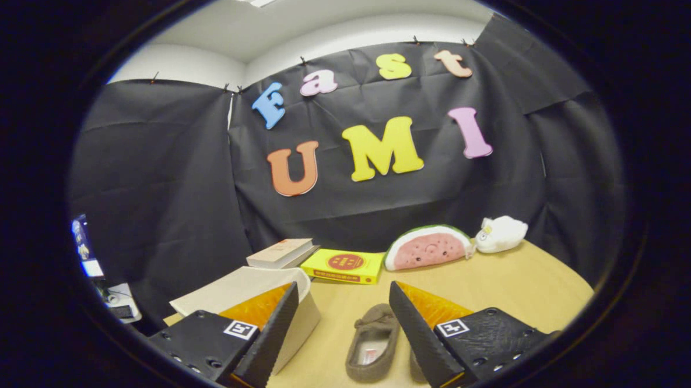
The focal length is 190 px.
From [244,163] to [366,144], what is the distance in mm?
789

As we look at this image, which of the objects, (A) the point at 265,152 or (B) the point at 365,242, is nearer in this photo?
(B) the point at 365,242

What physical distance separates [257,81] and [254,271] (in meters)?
1.609

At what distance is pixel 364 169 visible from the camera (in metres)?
0.912

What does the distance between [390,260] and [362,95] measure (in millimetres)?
921

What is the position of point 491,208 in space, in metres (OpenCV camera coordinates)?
(0.726, 0.077, 0.720)

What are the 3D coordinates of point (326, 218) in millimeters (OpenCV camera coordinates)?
(-97, 144, 968)

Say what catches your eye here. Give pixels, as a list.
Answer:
- shoe (372, 345)

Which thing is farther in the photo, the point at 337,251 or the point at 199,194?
the point at 199,194

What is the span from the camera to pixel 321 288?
51.9 cm

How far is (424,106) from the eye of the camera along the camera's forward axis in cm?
78.8

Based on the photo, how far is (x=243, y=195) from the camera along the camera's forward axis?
109.2cm

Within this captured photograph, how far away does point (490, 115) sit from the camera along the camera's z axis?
0.662 metres

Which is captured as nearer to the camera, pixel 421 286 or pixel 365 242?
pixel 421 286

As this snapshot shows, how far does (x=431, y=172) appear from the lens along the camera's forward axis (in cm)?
80.9

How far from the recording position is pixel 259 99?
1115 mm

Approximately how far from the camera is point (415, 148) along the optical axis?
2.712ft

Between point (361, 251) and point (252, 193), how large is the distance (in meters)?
0.762
